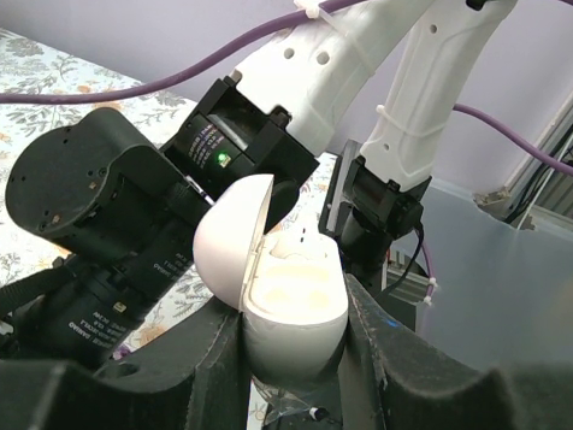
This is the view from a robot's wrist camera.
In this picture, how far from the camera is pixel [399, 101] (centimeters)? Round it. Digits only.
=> 43
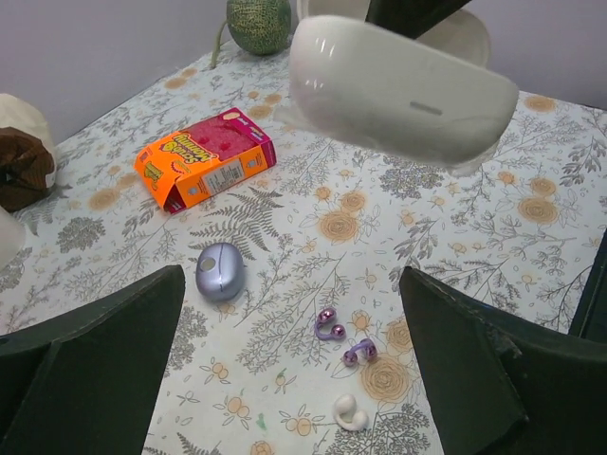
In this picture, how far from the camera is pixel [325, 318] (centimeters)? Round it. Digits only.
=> 34
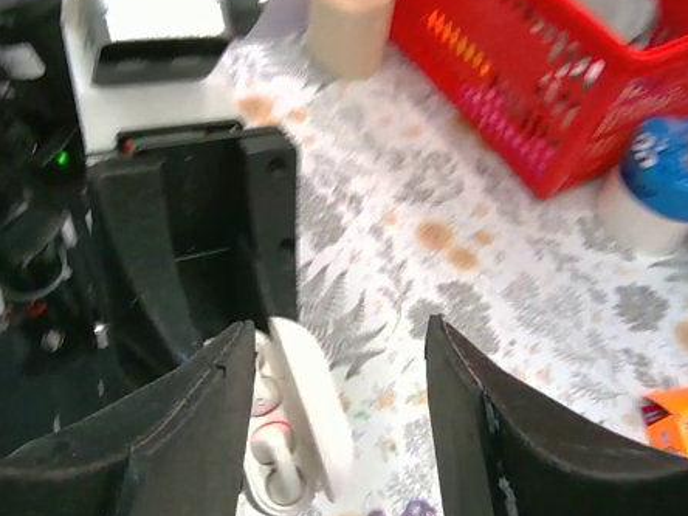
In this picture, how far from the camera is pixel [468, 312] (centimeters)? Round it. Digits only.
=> 62
